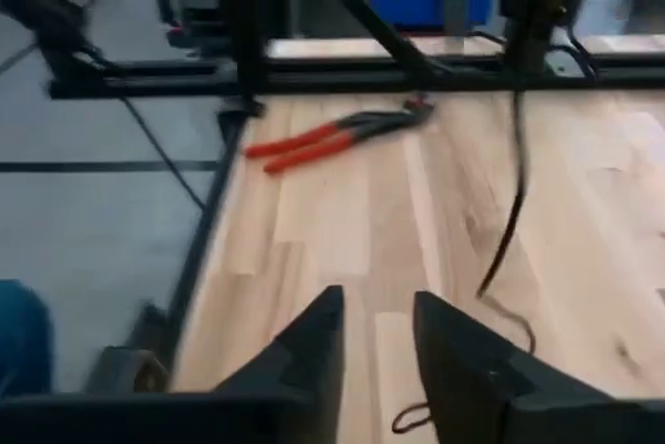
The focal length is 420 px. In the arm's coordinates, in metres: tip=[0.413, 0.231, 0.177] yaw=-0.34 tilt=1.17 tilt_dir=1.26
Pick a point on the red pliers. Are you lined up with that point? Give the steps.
Red pliers: at (312, 146)
Going straight down, the gripper lands: below the image
Gap right in the image ≈ -0.055 m
Gap up in the image ≈ 0.330 m
Image right, in the arm's axes = (cos(yaw), sin(yaw)) = (cos(-0.34), sin(-0.34)) = (0.943, -0.333)
Image up, in the arm's axes = (-sin(yaw), cos(yaw)) = (0.333, 0.943)
Move = gap right * image right + gap up * image up = -0.055 * (0.943, -0.333) + 0.330 * (0.333, 0.943) = (0.058, 0.330) m
Target = tip + move = (0.413, 0.231) + (0.058, 0.330) = (0.471, 0.561) m
Distance to move = sqrt(0.058^2 + 0.330^2) = 0.335 m
Lined up (within 0.02 m)? 0.335 >= 0.02, so no
